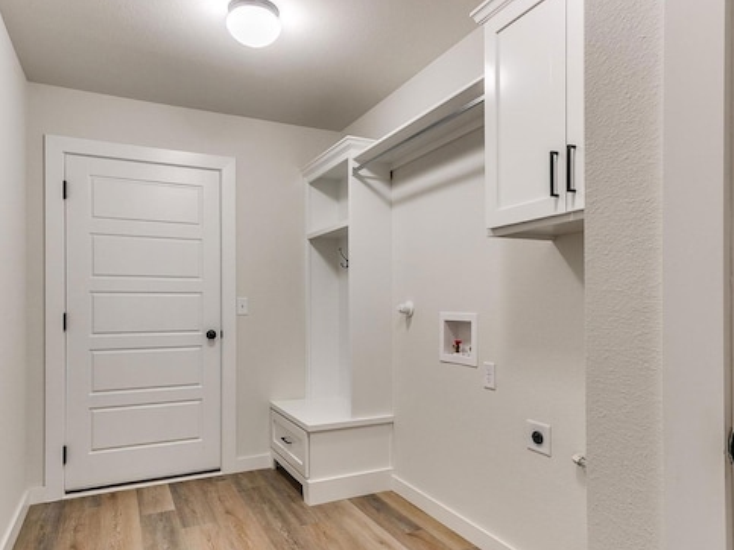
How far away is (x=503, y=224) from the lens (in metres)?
1.77

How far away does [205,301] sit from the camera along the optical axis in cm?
325

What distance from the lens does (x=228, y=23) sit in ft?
7.24

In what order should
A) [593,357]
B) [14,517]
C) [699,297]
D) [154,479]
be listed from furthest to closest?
1. [154,479]
2. [14,517]
3. [593,357]
4. [699,297]

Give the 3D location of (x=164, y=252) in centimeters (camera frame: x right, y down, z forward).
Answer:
(-130, -14, 316)

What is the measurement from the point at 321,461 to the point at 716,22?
2592 mm

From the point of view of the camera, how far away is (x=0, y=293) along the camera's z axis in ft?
7.14

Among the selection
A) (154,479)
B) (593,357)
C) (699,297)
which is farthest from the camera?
(154,479)

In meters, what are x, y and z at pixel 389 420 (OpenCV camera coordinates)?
(0.14, 0.89, 2.95)

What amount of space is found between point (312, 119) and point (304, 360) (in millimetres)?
1712

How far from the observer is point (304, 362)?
3.55 meters

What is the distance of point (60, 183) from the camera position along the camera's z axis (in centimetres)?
291

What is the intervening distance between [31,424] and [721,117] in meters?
3.36

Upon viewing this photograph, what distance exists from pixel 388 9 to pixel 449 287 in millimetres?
1311

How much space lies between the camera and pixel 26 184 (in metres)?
2.83

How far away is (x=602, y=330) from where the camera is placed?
85 cm

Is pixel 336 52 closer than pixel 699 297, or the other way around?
pixel 699 297

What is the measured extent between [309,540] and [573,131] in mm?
2064

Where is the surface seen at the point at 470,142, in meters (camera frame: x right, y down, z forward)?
(0.49, -0.63, 2.42)

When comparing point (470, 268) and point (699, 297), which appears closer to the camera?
point (699, 297)

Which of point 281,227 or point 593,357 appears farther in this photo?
point 281,227

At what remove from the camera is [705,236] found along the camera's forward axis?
0.71 meters

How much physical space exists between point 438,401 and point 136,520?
1.73 meters
